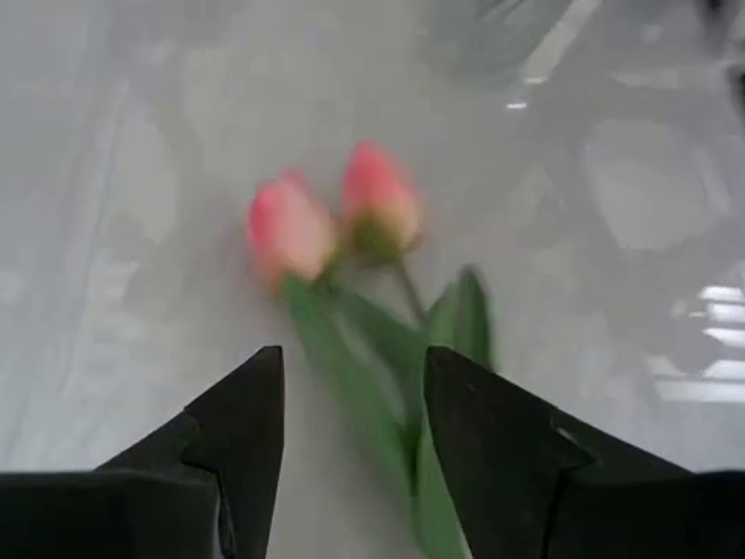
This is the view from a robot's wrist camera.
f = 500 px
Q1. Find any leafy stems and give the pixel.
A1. <390, 387>

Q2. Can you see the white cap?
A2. No

